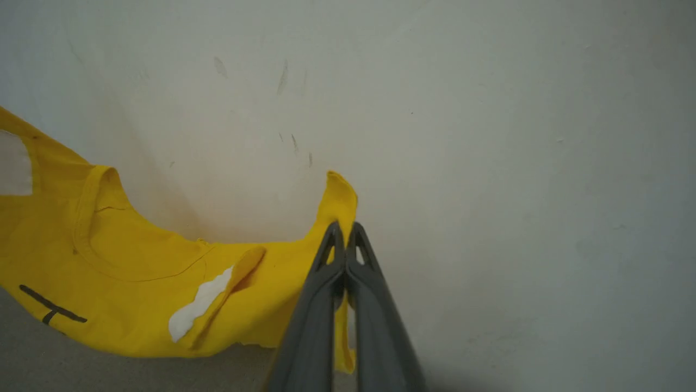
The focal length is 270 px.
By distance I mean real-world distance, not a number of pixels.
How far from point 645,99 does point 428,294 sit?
9.84 inches

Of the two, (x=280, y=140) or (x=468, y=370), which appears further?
(x=468, y=370)

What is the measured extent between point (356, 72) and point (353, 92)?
1.6cm

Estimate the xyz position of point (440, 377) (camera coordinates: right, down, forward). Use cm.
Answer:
(13.6, 26.3, 38.0)

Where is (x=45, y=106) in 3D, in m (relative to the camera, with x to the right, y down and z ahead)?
(-0.409, -0.119, 0.344)

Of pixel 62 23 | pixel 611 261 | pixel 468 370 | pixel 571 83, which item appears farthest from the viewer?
pixel 468 370

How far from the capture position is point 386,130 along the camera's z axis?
228 millimetres

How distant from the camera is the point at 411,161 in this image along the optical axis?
0.772 feet

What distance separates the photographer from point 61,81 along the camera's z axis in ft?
1.020

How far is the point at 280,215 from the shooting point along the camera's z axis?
0.314 metres

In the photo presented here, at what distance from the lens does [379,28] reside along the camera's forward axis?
193mm

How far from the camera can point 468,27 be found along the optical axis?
178 mm

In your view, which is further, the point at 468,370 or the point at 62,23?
the point at 468,370

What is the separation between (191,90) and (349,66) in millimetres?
165

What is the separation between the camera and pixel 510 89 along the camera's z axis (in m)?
0.189

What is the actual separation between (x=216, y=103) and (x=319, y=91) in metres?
0.111

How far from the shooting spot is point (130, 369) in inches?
9.80

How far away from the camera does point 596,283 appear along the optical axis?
241 millimetres

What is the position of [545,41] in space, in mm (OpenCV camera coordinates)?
(130, -100, 170)

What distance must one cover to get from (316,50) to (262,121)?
84mm

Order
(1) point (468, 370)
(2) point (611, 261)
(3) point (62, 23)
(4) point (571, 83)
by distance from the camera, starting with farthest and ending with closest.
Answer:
(1) point (468, 370), (3) point (62, 23), (2) point (611, 261), (4) point (571, 83)

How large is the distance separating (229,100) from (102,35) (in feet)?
0.509
